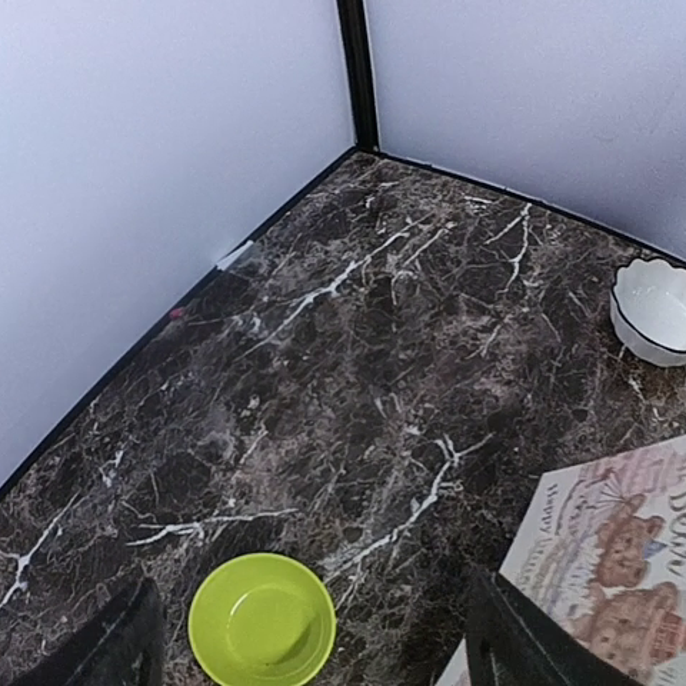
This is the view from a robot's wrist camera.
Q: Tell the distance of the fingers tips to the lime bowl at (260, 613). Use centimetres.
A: Close to 32 centimetres.
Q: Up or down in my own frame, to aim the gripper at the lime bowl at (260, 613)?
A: You'd move down.
